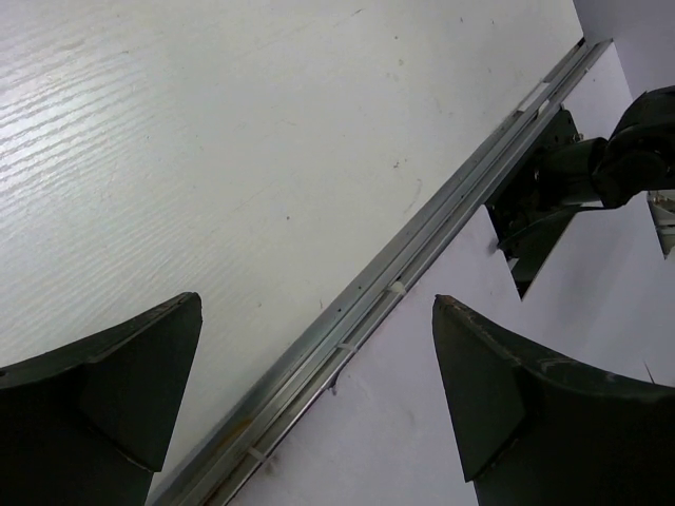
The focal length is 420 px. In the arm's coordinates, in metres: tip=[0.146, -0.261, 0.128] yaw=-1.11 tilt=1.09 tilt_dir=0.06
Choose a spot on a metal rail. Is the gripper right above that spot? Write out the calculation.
Metal rail: at (235, 450)
Going straight down, the gripper lands at: (204, 296)
Offset right in the picture ≈ 0.024 m
Offset up in the picture ≈ -0.096 m
Picture right, in the arm's axes = (cos(yaw), sin(yaw)) = (cos(-1.11), sin(-1.11)) = (0.445, -0.896)
Picture up, in the arm's axes = (-sin(yaw), cos(yaw)) = (0.896, 0.445)
Move = offset right * picture right + offset up * picture up = 0.024 * (0.445, -0.896) + (-0.096) * (0.896, 0.445) = (-0.075, -0.064) m
Target = tip + move = (0.146, -0.261) + (-0.075, -0.064) = (0.071, -0.325) m
Length of the move = sqrt((-0.075)^2 + (-0.064)^2) = 0.099 m
Lined up (within 0.02 m)? 0.099 >= 0.02, so no
